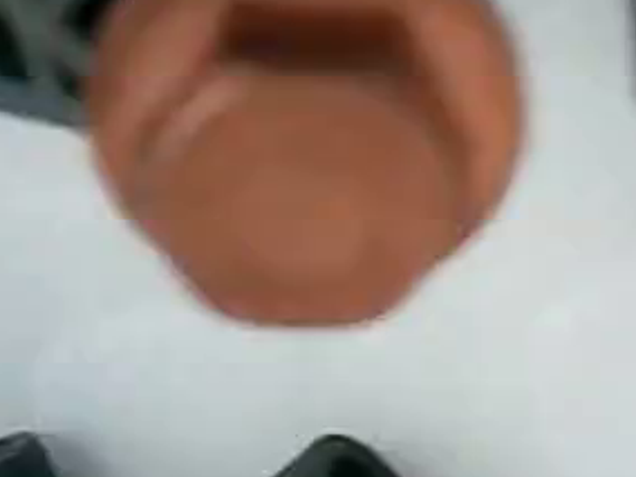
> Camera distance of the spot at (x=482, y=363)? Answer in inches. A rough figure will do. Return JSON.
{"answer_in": 11}
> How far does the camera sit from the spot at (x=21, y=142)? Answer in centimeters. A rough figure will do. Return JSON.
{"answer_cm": 27}
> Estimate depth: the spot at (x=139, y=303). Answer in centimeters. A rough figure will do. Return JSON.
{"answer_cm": 25}
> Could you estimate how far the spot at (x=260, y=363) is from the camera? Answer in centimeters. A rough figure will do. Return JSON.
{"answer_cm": 25}
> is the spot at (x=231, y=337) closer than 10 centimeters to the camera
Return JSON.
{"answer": false}
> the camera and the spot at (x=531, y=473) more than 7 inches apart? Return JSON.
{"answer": true}
